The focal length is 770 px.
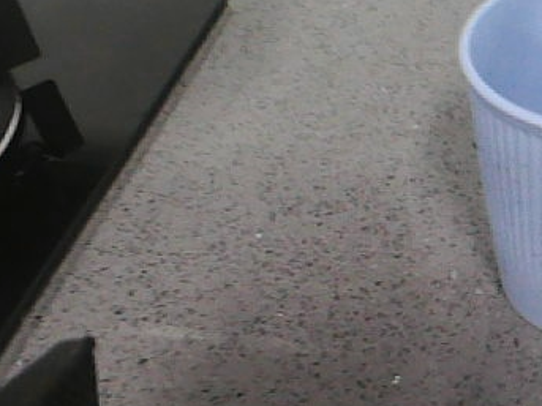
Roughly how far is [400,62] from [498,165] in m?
0.193

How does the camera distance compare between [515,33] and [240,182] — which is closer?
[515,33]

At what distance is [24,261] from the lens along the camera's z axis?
0.342 metres

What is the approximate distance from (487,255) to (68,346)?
221mm

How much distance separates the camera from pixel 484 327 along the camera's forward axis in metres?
0.277

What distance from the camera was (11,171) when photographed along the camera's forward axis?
1.274ft

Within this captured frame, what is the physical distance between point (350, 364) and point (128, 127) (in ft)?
0.595

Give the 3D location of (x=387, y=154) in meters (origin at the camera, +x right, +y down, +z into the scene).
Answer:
(0.054, -0.023, 0.353)

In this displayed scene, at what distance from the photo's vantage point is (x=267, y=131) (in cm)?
38.3

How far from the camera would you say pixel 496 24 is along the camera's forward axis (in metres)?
0.236

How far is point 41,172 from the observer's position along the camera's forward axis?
1.258ft

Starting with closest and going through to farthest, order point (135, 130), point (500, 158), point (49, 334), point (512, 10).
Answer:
1. point (500, 158)
2. point (512, 10)
3. point (49, 334)
4. point (135, 130)

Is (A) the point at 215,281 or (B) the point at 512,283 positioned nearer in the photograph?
(B) the point at 512,283

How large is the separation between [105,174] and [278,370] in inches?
5.60

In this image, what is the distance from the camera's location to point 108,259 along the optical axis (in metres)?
0.340

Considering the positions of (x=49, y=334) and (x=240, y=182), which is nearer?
(x=49, y=334)

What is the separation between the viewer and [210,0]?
0.468 metres

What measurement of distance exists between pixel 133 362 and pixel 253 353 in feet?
0.149

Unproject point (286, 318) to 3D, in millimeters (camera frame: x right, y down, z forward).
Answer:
(6, 44, 298)

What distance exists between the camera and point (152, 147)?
1.283 ft

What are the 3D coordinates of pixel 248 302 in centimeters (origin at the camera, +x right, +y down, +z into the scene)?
(-0.8, 3.9, 30.8)

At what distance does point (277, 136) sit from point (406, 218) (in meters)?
0.087

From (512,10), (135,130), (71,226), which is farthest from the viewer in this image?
(135,130)
